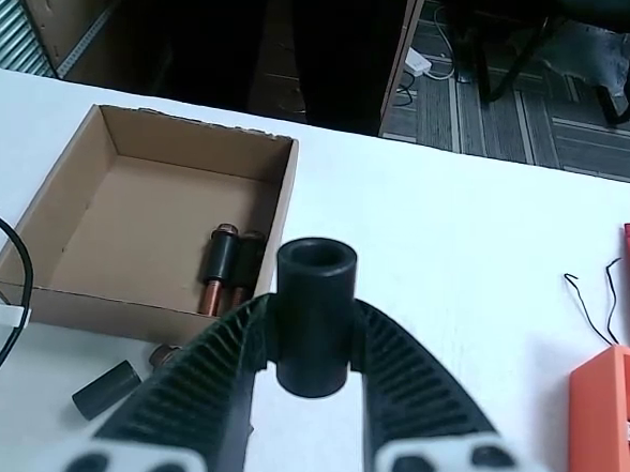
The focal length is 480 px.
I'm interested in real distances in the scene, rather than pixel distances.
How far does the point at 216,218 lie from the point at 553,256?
0.261 m

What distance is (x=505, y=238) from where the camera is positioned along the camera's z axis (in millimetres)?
378

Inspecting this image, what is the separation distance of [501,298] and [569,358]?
0.058 m

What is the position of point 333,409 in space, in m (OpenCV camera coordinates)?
(0.011, 0.105, 0.291)

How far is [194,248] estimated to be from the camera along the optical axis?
344mm

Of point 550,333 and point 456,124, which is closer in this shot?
point 550,333

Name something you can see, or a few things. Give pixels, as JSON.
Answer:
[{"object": "black sleeve", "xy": [316, 277]}]

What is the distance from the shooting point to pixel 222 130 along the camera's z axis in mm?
353

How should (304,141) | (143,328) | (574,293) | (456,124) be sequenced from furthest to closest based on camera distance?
(456,124) > (304,141) > (574,293) > (143,328)

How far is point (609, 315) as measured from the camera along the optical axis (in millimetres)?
346

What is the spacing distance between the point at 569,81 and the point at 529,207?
142.0 cm

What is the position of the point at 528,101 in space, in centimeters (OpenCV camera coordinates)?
(66.1, -41.7, 148.4)

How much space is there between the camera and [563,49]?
1.659 meters

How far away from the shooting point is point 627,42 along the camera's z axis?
168.0cm

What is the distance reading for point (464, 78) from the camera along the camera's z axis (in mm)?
1515

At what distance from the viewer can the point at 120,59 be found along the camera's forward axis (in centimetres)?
123.2

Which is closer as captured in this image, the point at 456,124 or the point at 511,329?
the point at 511,329

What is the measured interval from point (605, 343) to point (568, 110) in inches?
53.83
